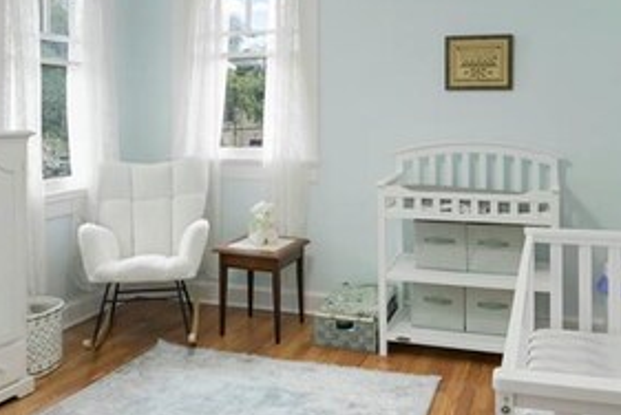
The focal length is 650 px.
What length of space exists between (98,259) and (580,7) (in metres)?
2.88

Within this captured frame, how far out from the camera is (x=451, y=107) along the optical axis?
3653mm

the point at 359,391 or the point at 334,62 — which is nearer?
the point at 359,391

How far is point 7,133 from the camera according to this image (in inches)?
112

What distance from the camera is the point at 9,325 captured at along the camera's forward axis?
2967 millimetres

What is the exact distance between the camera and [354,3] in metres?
3.76

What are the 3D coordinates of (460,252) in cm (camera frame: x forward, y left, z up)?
(331, -76, -21)

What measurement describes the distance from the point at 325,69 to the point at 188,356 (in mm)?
1779

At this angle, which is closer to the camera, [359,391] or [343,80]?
[359,391]

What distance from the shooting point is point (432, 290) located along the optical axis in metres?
3.41

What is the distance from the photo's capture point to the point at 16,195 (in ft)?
9.68

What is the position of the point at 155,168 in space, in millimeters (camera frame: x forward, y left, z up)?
(3876, 908, 243)

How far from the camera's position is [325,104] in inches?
153

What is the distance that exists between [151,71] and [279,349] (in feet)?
6.66

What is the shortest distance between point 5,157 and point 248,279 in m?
1.65

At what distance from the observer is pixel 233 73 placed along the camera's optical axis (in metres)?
4.13

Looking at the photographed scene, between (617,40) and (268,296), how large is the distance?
2.53 meters

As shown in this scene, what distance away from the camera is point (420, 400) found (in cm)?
290

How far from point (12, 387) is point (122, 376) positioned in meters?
0.46

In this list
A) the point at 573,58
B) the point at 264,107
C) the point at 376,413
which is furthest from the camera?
the point at 264,107

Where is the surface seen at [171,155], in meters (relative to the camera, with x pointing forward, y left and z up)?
(4.32, 0.91, 0.36)

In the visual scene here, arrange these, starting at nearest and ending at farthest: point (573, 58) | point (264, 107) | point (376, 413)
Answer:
1. point (376, 413)
2. point (573, 58)
3. point (264, 107)

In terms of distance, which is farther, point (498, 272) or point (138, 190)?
point (138, 190)
